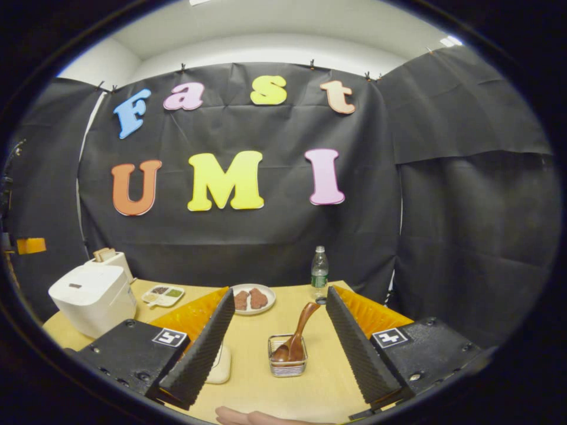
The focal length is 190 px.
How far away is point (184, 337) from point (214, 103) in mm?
1104

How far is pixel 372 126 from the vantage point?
35.28 inches

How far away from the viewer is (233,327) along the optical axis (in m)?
0.46

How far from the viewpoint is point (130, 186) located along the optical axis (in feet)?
2.33

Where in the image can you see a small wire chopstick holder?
[286, 366]

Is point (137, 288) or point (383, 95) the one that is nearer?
point (137, 288)

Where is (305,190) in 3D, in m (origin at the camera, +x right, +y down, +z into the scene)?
(0.102, -0.119, 0.883)

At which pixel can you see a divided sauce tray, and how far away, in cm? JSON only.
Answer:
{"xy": [164, 294], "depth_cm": 58.4}

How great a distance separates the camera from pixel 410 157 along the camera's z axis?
30.59 inches

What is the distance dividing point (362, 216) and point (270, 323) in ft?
2.38

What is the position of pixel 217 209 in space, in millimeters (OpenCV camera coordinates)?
(-309, -18, 848)

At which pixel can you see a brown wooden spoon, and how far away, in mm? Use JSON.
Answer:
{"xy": [300, 330], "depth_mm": 328}

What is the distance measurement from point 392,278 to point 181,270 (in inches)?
46.96

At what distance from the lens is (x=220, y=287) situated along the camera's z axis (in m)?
0.84

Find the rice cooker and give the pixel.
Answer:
(91,298)

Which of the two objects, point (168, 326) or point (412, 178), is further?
point (412, 178)

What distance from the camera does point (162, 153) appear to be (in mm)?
769

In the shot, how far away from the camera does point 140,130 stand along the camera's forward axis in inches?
27.60

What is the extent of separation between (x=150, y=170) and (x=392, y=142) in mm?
1332

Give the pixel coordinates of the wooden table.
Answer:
(313, 395)

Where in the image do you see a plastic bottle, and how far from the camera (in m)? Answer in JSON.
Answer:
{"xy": [319, 274], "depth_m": 0.636}

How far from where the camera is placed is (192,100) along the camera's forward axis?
77.2 cm
